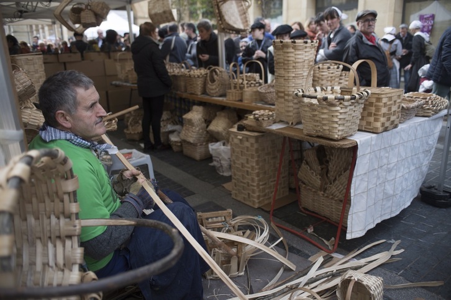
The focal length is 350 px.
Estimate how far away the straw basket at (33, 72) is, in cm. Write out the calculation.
Edge pixels: (26, 53), (33, 102)
Actual size ~ 39.9 cm
Size in the image = sqrt((33 - 26)**2 + (102 - 53)**2) = 49 px
Depth = focal length * actual size / size in the image = 350 * 39.9 / 49 = 285.0 cm
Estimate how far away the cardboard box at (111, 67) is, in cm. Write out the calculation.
Edge pixels: (110, 59), (110, 75)
Actual size ~ 35.3 cm
Size in the image = 75 - 59 = 16 px
Depth = focal length * actual size / size in the image = 350 * 35.3 / 16 = 772.2 cm
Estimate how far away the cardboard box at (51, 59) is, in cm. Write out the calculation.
Edge pixels: (43, 59), (58, 58)
Actual size ~ 30.1 cm
Size in the image = sqrt((58 - 43)**2 + (59 - 58)**2) = 15 px
Depth = focal length * actual size / size in the image = 350 * 30.1 / 15 = 702.3 cm
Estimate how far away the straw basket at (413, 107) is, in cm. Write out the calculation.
Edge pixels: (404, 95), (404, 122)
Actual size ~ 21.1 cm
Size in the image = 122 - 95 = 27 px
Depth = focal length * actual size / size in the image = 350 * 21.1 / 27 = 273.5 cm
